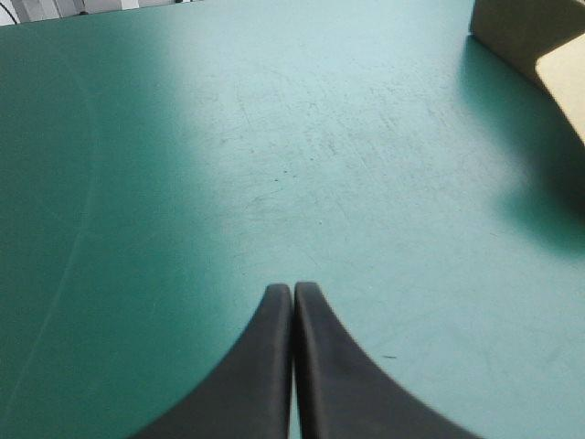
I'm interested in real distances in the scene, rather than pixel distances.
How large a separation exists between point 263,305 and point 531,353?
0.248m

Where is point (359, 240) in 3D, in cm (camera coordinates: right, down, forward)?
(5.4, 3.4, 34.6)

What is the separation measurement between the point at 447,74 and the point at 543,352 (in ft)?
1.082

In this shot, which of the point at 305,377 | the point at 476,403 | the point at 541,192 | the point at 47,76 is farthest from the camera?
the point at 47,76

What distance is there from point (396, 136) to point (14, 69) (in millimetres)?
454

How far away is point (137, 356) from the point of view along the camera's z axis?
286 millimetres

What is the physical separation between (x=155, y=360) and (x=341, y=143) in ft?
0.823

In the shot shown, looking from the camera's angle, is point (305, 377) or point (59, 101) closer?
point (305, 377)

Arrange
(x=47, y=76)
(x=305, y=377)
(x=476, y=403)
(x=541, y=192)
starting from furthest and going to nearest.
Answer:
(x=47, y=76) → (x=541, y=192) → (x=476, y=403) → (x=305, y=377)

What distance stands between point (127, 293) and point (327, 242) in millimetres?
149

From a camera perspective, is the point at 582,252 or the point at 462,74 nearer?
the point at 582,252

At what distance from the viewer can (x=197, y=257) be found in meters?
0.339

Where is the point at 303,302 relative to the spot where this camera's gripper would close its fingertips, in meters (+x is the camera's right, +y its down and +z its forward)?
(0.002, -0.008, -0.017)

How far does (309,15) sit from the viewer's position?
634mm

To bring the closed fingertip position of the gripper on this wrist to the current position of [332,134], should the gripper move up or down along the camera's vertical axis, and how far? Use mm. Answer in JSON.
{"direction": "up", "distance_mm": 92}

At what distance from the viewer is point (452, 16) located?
0.617m

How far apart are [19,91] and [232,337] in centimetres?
40.2

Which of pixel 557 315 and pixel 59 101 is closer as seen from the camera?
pixel 557 315

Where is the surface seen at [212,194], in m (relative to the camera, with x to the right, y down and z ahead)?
(-0.065, -0.002, 0.386)

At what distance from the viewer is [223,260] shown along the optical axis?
0.337 m

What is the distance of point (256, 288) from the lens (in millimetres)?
319

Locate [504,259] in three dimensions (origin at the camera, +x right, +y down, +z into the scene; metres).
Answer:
(0.156, 0.045, 0.331)

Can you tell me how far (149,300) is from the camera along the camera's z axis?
12.36 inches

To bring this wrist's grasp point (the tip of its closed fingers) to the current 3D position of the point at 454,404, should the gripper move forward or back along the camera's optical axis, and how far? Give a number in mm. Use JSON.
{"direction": "forward", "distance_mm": 140}

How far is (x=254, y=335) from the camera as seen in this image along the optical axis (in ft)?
0.291

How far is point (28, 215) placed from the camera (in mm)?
374

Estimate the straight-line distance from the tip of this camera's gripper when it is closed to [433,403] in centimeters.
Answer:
18.4
